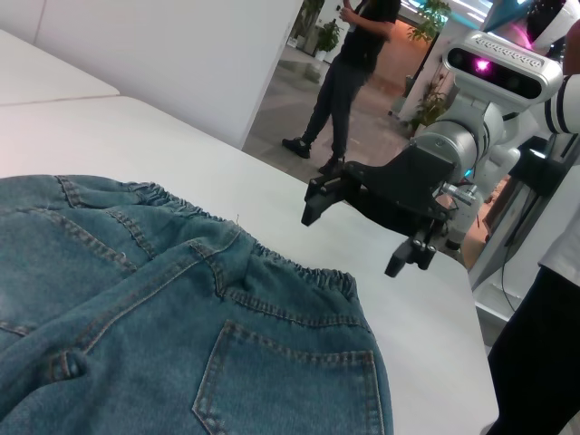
Not the pixel distance, the real one: how far is the spot at pixel (303, 234) from the spot at pixel (185, 178) in centimetres? Write numbers in words.
Fifteen centimetres.

which one closer to camera, the spot at pixel (317, 198) or the spot at pixel (410, 315)?
The spot at pixel (317, 198).

Guess how far the spot at pixel (247, 190) is from the lens. In centimetres, please. Write numbers in words.
Seventy-one centimetres.

Checking: how far is the spot at pixel (185, 178) from my camera right now in centimetres? Write numbers in words.
Sixty-six centimetres.

